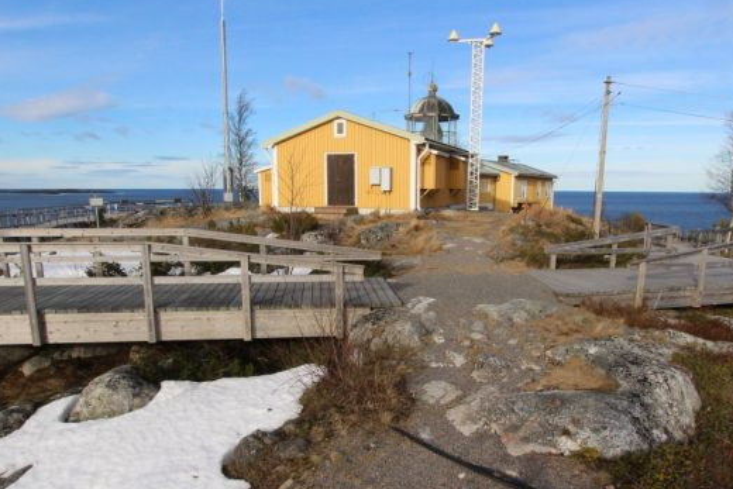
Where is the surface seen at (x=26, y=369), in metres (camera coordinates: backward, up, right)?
(-9.49, -2.09, -5.63)

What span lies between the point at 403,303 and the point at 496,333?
187 cm

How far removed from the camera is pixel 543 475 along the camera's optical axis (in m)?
4.80

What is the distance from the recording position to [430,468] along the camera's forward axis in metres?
4.98

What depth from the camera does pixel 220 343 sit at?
9431mm

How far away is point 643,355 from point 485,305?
2849 mm

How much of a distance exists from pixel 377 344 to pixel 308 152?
17336 millimetres

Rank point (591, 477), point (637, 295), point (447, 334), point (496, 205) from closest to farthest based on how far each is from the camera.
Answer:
point (591, 477)
point (447, 334)
point (637, 295)
point (496, 205)

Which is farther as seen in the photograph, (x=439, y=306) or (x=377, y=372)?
(x=439, y=306)

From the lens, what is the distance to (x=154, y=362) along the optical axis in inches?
343

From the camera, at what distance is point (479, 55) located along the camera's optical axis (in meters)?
25.0

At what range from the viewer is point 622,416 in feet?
17.9

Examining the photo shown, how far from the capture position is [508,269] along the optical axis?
44.1ft

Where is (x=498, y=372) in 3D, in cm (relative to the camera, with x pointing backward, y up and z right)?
(-697, -159, 163)

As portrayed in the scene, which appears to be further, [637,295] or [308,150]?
[308,150]

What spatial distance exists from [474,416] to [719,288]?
7.93 meters

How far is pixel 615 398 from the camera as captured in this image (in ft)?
19.1

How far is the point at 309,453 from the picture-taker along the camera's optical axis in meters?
5.60

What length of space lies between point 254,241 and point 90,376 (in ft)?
11.3

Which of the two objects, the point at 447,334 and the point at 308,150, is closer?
the point at 447,334

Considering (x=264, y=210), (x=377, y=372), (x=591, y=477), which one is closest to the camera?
(x=591, y=477)

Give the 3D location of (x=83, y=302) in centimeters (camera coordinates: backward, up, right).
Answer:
(-918, -93, -449)

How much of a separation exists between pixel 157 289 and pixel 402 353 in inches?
207
